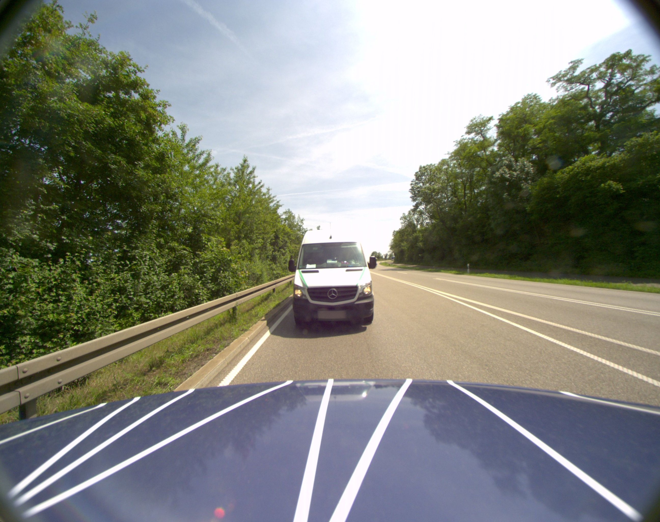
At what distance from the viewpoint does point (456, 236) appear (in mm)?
38676

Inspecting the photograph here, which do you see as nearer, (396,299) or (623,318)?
(623,318)

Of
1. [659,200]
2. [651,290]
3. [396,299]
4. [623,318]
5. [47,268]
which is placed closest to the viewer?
[47,268]

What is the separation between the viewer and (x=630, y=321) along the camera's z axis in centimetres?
567

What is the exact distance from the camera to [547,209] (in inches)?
760

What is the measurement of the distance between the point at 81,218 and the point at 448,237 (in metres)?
48.3

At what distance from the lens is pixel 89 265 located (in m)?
5.02

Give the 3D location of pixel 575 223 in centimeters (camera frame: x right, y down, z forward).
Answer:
(1970, -325, 1870)

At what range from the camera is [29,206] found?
432 centimetres

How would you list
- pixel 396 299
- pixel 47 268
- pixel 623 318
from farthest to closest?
pixel 396 299 > pixel 623 318 > pixel 47 268

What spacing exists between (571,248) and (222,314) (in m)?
27.5

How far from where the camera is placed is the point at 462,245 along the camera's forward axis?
38.6 m

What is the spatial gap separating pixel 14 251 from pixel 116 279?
170cm

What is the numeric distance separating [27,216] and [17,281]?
1.07 metres

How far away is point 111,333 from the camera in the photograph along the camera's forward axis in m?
5.08

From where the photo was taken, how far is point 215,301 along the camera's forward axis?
8.62 m

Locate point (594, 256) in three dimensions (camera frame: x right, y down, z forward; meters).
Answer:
(20.22, -0.56, 17.79)

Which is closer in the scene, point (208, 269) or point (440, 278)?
point (208, 269)

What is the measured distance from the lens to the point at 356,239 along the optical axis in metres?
7.00

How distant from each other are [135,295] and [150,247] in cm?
143

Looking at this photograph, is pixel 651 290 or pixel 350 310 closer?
pixel 350 310

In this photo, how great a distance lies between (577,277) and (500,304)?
603 inches

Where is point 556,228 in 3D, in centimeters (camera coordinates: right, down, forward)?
(2075, -320, 2135)
